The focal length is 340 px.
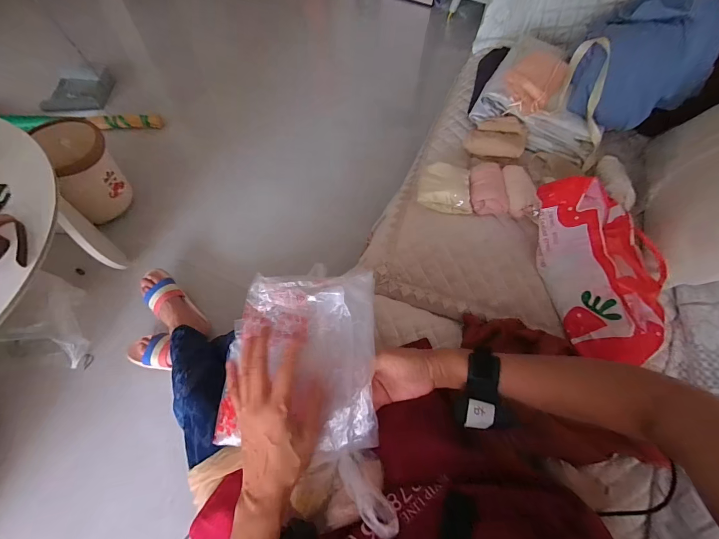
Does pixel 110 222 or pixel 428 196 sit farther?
pixel 110 222

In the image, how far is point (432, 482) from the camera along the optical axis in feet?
1.394

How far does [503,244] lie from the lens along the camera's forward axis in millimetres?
646

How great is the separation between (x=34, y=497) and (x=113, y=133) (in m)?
1.229

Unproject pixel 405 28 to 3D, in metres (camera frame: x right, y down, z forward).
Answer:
(0.299, -1.552, 2.173)

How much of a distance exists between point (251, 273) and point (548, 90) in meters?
0.873

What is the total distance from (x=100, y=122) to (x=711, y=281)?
6.219 ft

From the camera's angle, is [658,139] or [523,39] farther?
[523,39]

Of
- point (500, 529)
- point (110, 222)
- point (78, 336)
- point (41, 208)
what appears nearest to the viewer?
point (500, 529)

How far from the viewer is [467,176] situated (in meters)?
0.684

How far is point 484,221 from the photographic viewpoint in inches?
26.06

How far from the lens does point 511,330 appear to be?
55.5cm

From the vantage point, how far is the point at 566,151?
0.715 meters

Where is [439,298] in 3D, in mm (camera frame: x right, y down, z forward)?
(153, 55, 643)

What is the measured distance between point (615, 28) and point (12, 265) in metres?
1.280

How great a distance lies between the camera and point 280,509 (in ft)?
1.132

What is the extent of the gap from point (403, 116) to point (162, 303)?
2149 mm

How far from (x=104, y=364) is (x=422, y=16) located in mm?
2406

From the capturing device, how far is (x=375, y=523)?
14.50 inches

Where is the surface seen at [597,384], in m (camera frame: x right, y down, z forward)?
(0.253, 0.123, 0.359)

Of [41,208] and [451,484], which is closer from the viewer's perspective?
[451,484]

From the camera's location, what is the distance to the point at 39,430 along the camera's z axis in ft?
2.825

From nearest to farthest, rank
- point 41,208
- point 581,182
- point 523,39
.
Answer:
point 581,182, point 41,208, point 523,39
